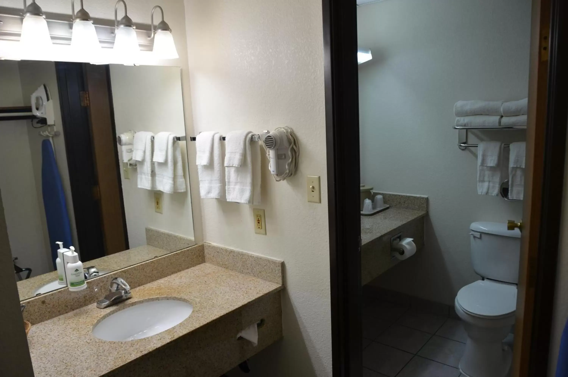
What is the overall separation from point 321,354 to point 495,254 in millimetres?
1507

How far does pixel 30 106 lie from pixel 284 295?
4.32ft

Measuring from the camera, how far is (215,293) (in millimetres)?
1766

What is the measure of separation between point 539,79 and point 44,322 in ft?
6.41

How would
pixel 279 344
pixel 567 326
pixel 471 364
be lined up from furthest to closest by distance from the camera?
pixel 471 364, pixel 279 344, pixel 567 326

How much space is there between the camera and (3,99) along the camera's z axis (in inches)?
59.1

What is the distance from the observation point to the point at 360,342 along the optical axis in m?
1.73

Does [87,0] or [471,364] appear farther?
[471,364]

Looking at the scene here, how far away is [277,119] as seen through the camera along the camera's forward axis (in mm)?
1719

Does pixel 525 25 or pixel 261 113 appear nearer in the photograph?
pixel 261 113

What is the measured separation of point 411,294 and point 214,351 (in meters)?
2.04

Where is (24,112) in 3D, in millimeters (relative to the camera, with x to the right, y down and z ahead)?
(-1014, -297, 1562)

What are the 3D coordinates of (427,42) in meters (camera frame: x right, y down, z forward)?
(1.00, -1.01, 2.77)

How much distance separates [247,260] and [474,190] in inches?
66.8

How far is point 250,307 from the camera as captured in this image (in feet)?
5.61

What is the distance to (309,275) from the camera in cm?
173

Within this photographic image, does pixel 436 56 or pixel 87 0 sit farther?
pixel 436 56

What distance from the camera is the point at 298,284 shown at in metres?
1.78

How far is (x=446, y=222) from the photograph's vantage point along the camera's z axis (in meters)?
2.89

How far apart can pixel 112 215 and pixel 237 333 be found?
81 cm

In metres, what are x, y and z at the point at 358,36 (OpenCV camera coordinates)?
(0.59, -1.21, 3.18)

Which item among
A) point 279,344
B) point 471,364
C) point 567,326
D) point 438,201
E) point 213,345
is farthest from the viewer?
point 438,201

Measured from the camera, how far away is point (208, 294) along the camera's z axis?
5.78 ft
